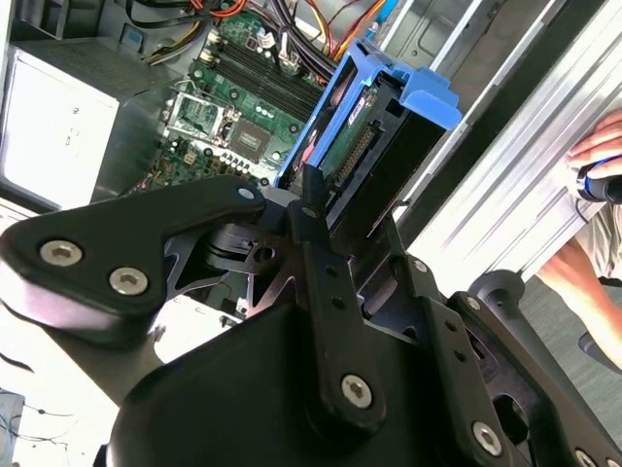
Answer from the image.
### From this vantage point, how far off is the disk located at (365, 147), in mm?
about 131 mm

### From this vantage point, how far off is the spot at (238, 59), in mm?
about 400 mm

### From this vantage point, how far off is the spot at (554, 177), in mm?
about 471 mm

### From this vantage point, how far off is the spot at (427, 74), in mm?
about 124 mm

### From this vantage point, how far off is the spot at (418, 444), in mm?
about 69 mm

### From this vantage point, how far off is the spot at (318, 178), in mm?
about 144 mm

